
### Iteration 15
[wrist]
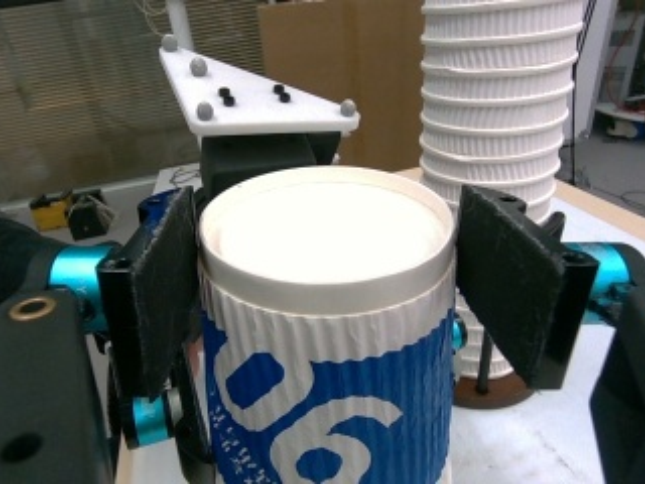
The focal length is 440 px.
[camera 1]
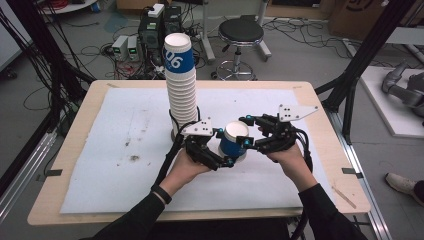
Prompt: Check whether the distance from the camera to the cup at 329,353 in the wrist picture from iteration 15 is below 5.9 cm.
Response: nope


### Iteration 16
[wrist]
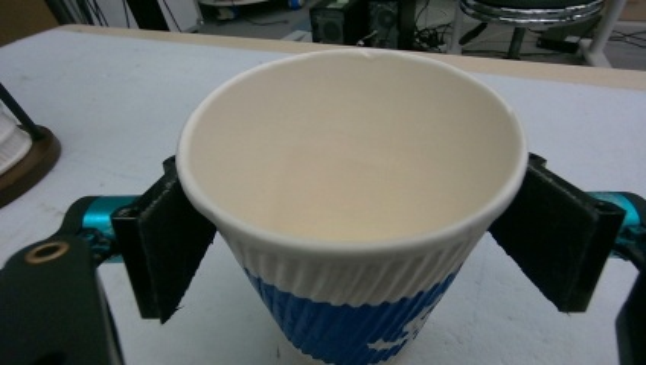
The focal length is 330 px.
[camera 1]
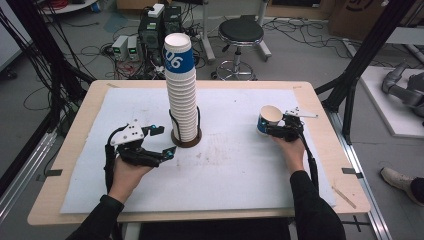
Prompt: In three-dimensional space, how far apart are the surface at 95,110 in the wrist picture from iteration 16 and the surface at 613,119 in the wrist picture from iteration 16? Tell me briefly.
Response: Roughly 41 cm.

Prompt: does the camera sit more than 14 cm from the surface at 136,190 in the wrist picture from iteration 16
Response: yep

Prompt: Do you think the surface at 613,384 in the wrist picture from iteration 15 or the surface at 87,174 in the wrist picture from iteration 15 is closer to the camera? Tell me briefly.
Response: It's the surface at 613,384 in the wrist picture from iteration 15.

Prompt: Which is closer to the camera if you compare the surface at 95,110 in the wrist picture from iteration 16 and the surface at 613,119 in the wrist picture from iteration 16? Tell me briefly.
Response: The surface at 613,119 in the wrist picture from iteration 16 is nearer the lens.

